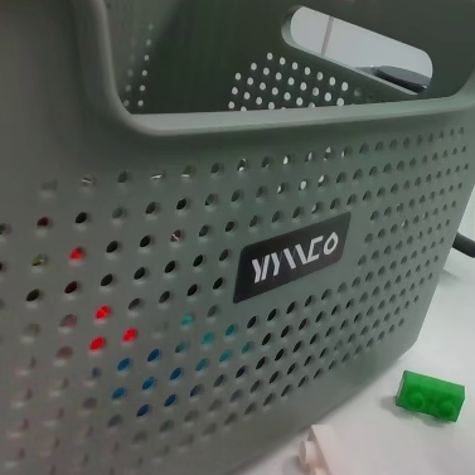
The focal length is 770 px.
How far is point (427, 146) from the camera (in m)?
0.321
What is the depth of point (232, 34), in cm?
50.2
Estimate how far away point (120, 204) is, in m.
0.201
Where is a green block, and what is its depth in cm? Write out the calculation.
Pixel: (427, 396)
Edge pixels: (400, 388), (462, 405)
Span in pixels = √((462 − 400)² + (405 − 388)²) = 64 px
Real span ≈ 3.1 cm
Depth = focal length × real span ÷ span in pixels = 770 × 3.1 ÷ 64 = 37.3 cm
